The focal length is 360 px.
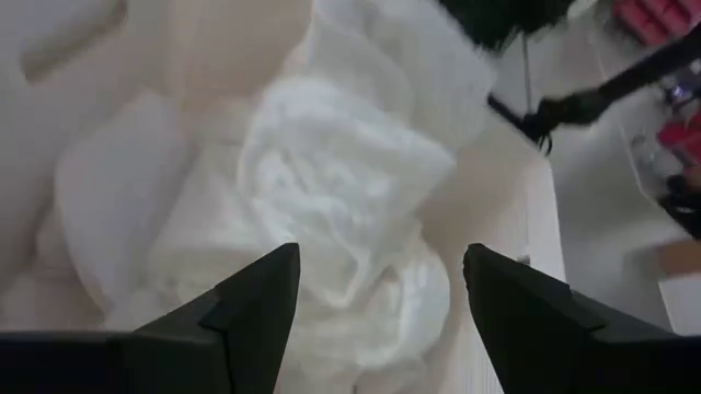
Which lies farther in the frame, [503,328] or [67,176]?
[67,176]

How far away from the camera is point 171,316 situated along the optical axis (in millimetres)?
62

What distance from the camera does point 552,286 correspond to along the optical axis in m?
0.075

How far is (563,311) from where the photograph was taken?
0.064m

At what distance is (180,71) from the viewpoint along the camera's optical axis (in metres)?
0.318

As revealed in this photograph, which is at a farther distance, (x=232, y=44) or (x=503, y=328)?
(x=232, y=44)

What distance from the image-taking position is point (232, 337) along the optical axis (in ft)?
0.200

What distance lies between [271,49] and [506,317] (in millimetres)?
285

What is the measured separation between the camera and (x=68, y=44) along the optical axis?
212 mm

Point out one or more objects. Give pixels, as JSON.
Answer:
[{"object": "white clothes", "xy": [328, 208]}]

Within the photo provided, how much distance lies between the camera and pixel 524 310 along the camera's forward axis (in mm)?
74

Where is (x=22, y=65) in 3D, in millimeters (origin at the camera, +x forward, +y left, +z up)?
(189, 177, 73)

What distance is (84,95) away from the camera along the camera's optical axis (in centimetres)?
24.5

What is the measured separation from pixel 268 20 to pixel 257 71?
4.6cm

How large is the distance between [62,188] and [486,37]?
0.690 m

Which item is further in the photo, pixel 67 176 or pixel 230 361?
pixel 67 176

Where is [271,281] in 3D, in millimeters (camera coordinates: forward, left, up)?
(79, 18, -18)

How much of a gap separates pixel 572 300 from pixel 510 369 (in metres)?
0.023
